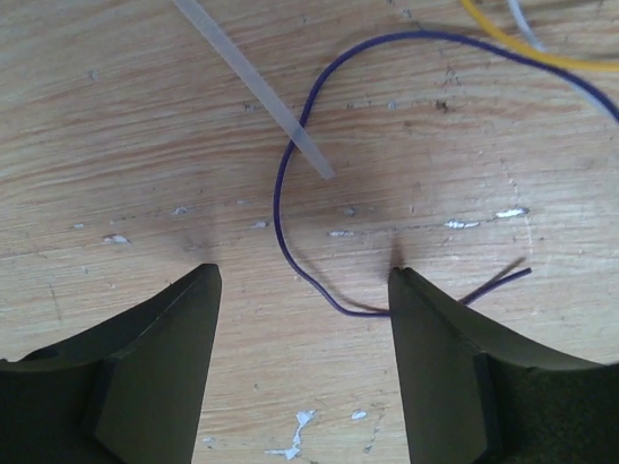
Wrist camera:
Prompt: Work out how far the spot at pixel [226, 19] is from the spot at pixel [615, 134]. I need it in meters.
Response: 0.11

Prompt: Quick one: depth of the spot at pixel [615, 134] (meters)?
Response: 0.12

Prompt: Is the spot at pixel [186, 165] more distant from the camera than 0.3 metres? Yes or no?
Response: no

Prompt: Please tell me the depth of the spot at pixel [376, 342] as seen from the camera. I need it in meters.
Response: 0.17

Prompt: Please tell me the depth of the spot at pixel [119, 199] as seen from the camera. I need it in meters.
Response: 0.15

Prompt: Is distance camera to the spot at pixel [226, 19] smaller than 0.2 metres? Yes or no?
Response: yes

